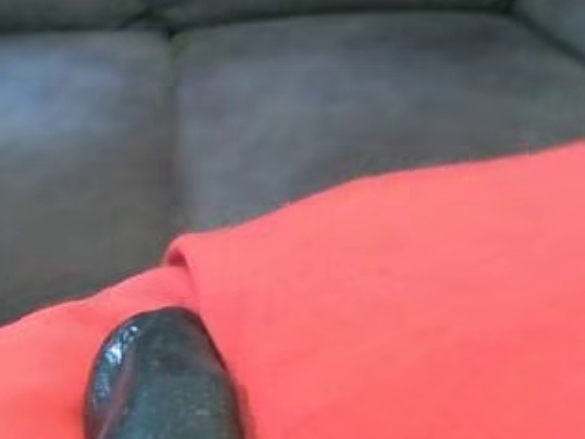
the camera and pixel (53, 163) less than 38 cm apart? Format: JSON
Answer: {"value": false}
how far between pixel (53, 163) and pixel (342, 436)
In cm, please. Format: JSON
Answer: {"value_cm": 65}
Depth estimate for pixel (75, 411), please. In cm, please. Format: JSON
Answer: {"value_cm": 9}
What depth does the camera see pixel (292, 2) at (cm)? Format: JSON
Answer: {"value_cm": 100}
Q: distance between pixel (462, 292) and pixel (113, 14) (cm)? Format: JSON
Answer: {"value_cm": 98}
What's the camera's distance to pixel (462, 292) (cm)? Format: JSON
Answer: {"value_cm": 8}
